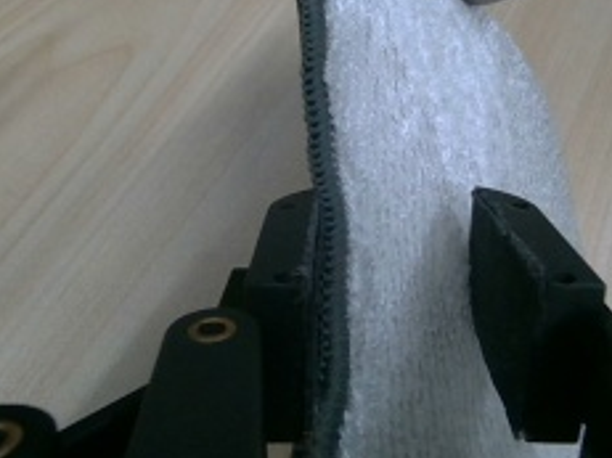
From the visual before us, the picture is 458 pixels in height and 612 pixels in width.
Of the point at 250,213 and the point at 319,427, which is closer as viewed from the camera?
the point at 319,427

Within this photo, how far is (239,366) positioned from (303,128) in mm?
114

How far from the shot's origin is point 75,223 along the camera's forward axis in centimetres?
15.1

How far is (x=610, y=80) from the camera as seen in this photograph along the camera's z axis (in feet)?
0.615

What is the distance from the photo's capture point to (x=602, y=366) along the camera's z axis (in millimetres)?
68

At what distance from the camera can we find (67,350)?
138mm

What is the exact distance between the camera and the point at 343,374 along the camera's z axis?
84 millimetres

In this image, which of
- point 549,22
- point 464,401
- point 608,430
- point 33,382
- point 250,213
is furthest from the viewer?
point 549,22

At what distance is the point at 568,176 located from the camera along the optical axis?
16.9 cm

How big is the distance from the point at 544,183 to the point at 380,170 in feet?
0.257

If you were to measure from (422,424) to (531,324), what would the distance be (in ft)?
0.084

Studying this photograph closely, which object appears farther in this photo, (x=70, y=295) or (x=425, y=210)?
(x=70, y=295)

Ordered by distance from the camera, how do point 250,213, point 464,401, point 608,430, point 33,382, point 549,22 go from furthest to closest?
point 549,22, point 250,213, point 33,382, point 464,401, point 608,430

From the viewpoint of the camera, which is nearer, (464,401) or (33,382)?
(464,401)

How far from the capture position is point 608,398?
0.066m

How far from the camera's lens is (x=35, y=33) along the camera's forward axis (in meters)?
0.174

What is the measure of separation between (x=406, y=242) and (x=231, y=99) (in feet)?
0.301

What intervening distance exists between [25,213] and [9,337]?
0.032 m

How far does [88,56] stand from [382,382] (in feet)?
0.446

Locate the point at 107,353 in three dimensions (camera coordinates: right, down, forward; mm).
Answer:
(-46, 29, 139)

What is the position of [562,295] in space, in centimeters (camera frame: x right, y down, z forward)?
(3.2, 0.8, 7.1)

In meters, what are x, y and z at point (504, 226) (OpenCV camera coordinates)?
(0.031, 0.000, 0.087)

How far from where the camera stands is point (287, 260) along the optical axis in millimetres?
79
